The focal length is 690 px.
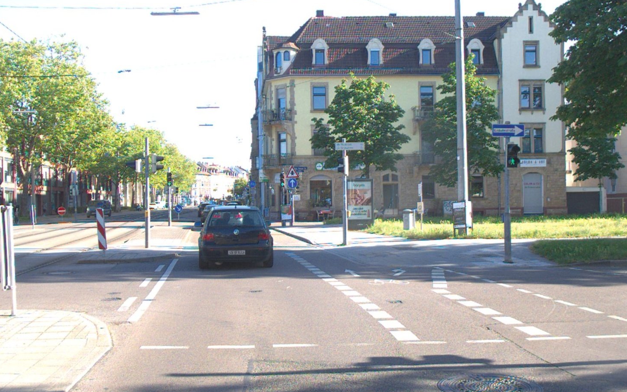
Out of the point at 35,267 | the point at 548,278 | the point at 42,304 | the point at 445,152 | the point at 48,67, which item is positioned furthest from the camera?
the point at 48,67

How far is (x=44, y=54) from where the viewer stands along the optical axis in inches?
2570

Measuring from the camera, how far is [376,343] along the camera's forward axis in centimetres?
749

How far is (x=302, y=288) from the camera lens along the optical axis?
12283mm

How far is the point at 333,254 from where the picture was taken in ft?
66.3

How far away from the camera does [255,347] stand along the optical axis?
7.33 m

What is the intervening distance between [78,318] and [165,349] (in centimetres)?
200

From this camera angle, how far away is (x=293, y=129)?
57174mm

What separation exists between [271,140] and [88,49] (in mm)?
23615

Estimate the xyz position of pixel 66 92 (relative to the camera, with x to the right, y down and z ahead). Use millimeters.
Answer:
(-22292, -8919, 62725)

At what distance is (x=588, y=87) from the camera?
18667mm

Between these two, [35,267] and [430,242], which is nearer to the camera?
[35,267]

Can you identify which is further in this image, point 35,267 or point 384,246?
point 384,246

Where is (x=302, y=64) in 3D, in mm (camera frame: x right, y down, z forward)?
(-933, -10349, 57489)

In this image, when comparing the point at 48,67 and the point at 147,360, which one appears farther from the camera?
the point at 48,67

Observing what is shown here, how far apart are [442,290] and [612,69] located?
10751 millimetres

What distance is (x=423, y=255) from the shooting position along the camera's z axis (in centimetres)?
1870

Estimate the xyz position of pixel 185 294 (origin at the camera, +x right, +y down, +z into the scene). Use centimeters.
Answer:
(-214, 157, 1166)

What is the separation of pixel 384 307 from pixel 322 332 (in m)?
2.00

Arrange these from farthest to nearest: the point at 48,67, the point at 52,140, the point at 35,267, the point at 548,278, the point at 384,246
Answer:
the point at 52,140
the point at 48,67
the point at 384,246
the point at 35,267
the point at 548,278

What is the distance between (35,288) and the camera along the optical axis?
12670 millimetres

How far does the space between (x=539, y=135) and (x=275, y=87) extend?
22.7 metres

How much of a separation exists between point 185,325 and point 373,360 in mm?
2866
